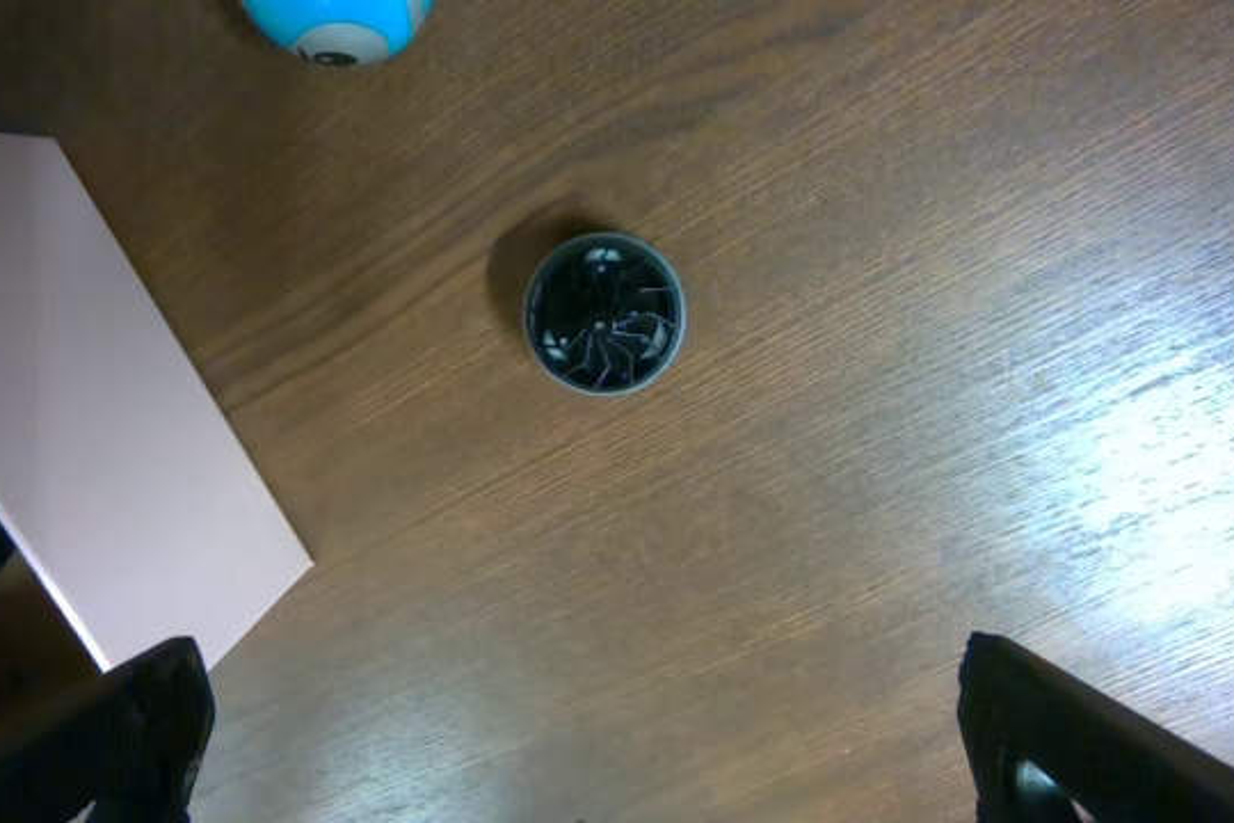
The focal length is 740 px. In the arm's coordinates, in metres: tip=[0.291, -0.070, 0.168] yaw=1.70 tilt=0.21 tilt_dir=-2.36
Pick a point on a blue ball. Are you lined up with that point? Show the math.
Blue ball: pixel (339, 33)
Spot straight below the gripper: (627, 392)
Gap right in the image ≈ -0.080 m
Gap up in the image ≈ 0.105 m
Image right, in the arm's axes = (cos(yaw), sin(yaw)) = (cos(1.70), sin(1.70)) = (-0.129, 0.992)
Image up, in the arm's axes = (-sin(yaw), cos(yaw)) = (-0.992, -0.129)
Move = gap right * image right + gap up * image up = -0.080 * (-0.129, 0.992) + 0.105 * (-0.992, -0.129) = (-0.094, -0.093) m
Goal = tip + move = (0.291, -0.070) + (-0.094, -0.093) = (0.197, -0.163) m
Length of the move = sqrt((-0.094)^2 + (-0.093)^2) = 0.132 m
Lined up (within 0.02 m)? 0.132 >= 0.02, so no
